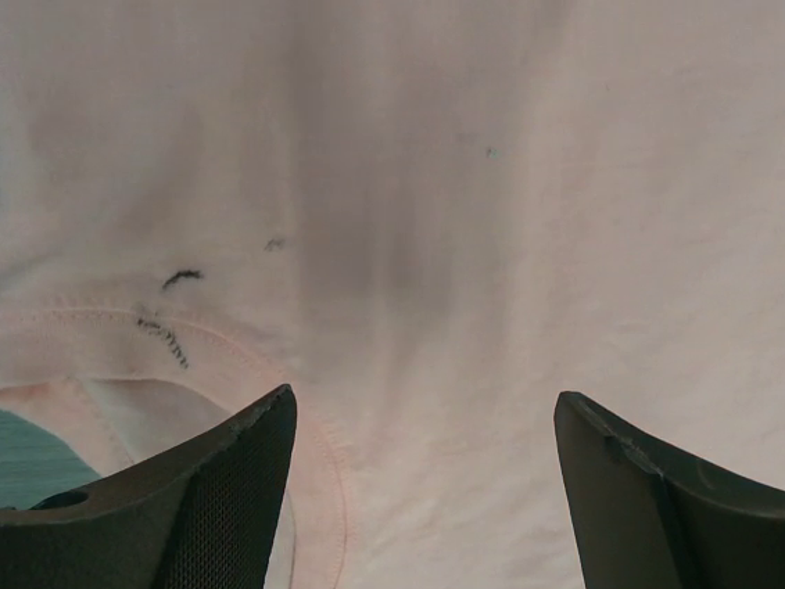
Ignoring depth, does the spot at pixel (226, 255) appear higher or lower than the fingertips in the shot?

Higher

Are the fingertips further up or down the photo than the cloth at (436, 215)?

Down

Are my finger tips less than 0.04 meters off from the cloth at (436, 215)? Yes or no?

No

